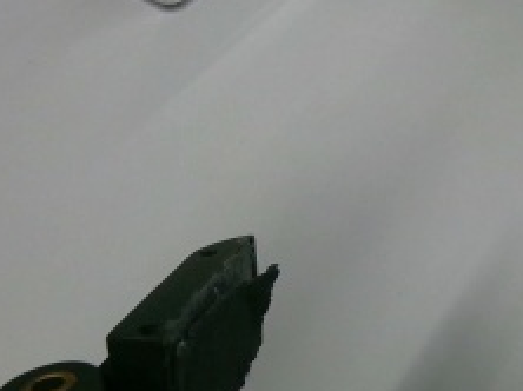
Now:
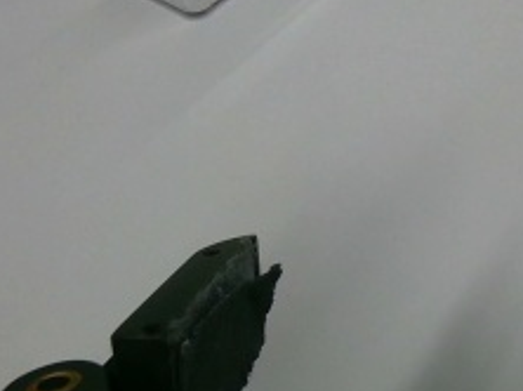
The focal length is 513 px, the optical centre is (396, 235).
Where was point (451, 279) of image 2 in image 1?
[443, 279]
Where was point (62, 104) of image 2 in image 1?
[33, 101]
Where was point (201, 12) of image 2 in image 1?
[177, 5]
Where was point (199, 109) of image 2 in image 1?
[178, 105]
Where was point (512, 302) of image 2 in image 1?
[505, 302]
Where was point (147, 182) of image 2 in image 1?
[125, 182]
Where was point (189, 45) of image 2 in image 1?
[167, 39]
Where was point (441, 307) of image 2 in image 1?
[434, 308]
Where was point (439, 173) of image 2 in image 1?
[428, 169]
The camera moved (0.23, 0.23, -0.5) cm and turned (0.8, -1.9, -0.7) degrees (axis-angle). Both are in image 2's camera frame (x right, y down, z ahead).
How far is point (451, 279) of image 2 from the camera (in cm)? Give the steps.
In image 1: (443, 279)
Lens distortion: small
With the camera's turn undone = (443, 279) rotated by (-0.8, 1.9, 0.7) degrees = (460, 287)
Parallax in x = 460 − 451 = 9 px, too small to triangulate
Depth ≈ 18.1 cm
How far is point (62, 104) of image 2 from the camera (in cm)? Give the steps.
In image 1: (33, 101)
Lens distortion: small
With the camera's turn undone = (33, 101) rotated by (-0.8, 1.9, 0.7) degrees = (61, 107)
Parallax in y = 107 − 104 = 3 px, too small to triangulate
Depth ≈ 21.9 cm
